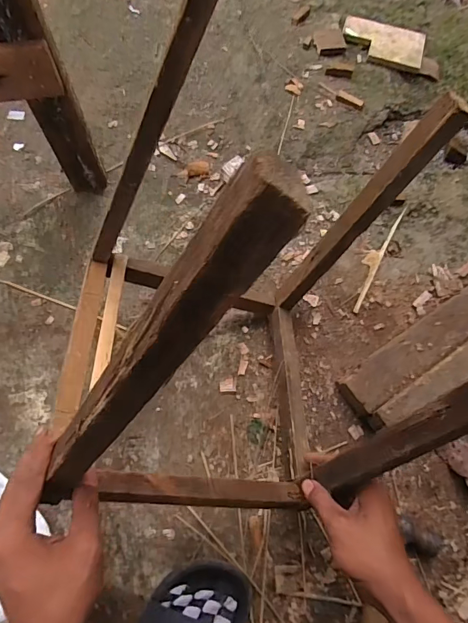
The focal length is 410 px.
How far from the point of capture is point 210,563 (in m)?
0.505

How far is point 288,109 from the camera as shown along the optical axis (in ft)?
2.653

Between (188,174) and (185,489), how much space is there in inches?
21.73

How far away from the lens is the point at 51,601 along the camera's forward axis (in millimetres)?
286

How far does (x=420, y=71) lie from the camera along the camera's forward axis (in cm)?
85.5

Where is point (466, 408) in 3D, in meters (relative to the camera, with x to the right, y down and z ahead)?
(0.175, 0.074, 0.312)

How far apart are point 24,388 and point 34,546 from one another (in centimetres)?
35.2

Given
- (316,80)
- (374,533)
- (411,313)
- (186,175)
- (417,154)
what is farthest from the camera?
(316,80)

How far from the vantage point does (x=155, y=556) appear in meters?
0.528

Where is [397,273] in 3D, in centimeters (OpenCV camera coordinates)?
(26.9, -6.2, 68.1)

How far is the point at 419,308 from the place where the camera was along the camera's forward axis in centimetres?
65.1

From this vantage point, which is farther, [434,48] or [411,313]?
[434,48]

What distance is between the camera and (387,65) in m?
0.865

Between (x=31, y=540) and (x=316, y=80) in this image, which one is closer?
(x=31, y=540)

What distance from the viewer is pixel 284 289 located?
61.0 centimetres

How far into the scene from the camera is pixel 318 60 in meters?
0.865

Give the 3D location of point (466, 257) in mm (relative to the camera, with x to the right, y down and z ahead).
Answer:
(392, -92, 699)

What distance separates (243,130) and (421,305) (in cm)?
45.6

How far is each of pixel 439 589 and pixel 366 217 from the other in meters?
0.477

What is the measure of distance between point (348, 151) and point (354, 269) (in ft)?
0.854

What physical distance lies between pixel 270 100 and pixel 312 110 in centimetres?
8.5

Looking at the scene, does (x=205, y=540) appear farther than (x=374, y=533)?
Yes

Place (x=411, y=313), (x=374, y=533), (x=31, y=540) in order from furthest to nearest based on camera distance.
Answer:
1. (x=411, y=313)
2. (x=374, y=533)
3. (x=31, y=540)
